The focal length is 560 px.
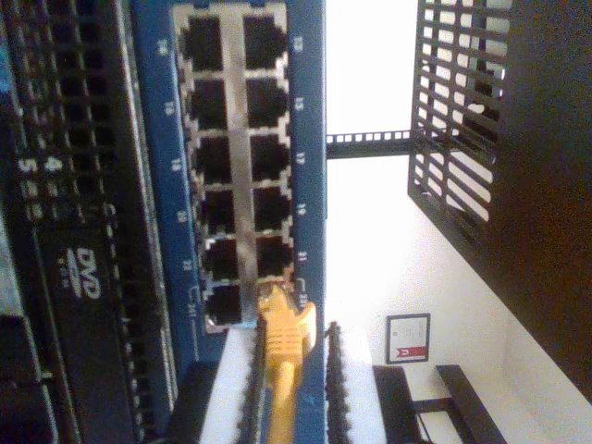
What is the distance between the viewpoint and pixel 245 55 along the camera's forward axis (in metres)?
0.134

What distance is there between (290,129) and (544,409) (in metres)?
4.129

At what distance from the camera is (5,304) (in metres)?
0.136

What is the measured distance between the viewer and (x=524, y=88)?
13.88 inches

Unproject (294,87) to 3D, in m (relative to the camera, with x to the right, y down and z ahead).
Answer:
(-0.002, -0.033, 0.139)

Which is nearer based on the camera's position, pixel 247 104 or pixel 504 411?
pixel 247 104

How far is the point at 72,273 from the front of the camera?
13.7cm

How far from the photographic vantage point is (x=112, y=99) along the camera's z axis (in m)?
0.125

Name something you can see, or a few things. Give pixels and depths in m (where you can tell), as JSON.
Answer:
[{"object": "port block", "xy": [232, 157], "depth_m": 0.143}, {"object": "yellow-orange cable", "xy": [284, 347]}]

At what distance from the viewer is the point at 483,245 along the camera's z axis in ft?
1.418

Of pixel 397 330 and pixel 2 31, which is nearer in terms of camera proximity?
pixel 2 31

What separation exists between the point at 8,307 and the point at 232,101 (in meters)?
0.073

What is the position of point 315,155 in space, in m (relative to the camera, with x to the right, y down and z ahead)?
(0.003, -0.017, 0.146)

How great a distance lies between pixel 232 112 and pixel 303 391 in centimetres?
8.8

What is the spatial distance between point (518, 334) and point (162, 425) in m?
4.271

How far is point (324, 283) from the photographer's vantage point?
0.526ft

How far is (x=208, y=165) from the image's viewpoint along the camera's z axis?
14.4cm

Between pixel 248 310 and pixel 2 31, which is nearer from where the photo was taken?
pixel 2 31
